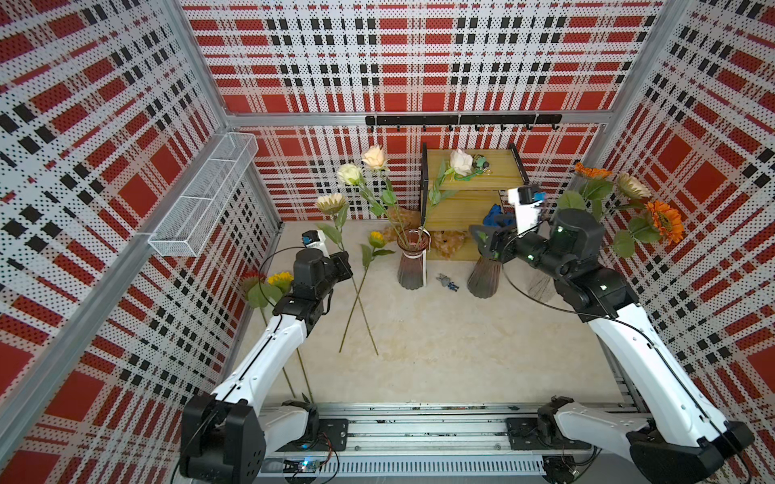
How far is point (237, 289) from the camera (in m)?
1.010
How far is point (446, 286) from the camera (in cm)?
103.1
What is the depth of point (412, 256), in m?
0.914
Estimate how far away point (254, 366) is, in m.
0.464
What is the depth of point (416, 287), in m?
1.024
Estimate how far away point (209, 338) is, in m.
0.859
